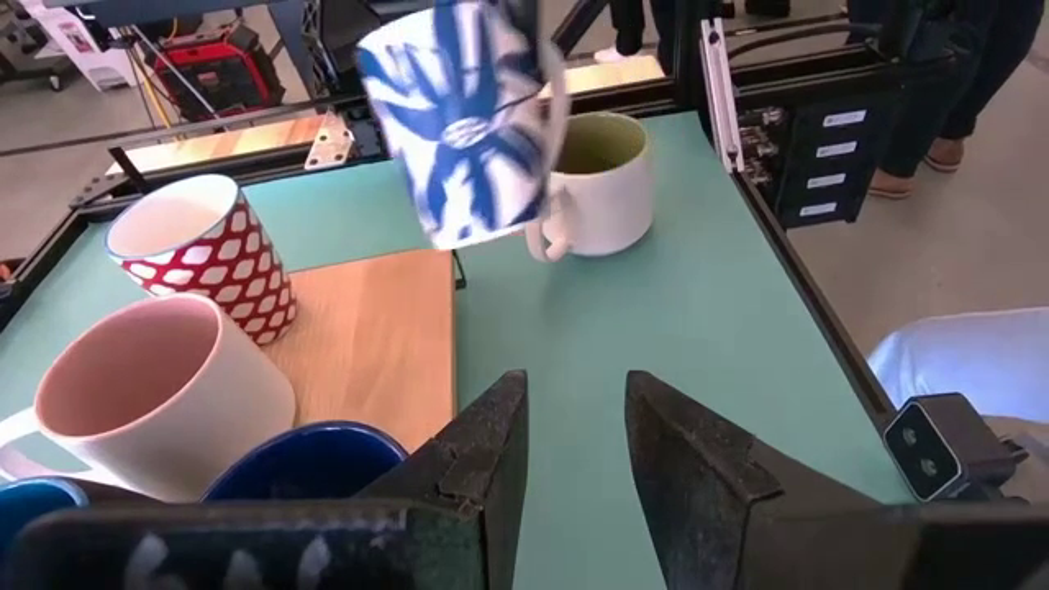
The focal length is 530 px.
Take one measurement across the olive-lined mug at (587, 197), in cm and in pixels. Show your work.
True span ≈ 12.4 cm
Endpoints: (579, 115), (593, 255)
Span in pixels = √((593 − 579)² + (255 − 115)²) = 141 px
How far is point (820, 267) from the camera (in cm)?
147.0
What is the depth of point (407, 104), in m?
0.24
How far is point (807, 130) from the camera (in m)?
0.61
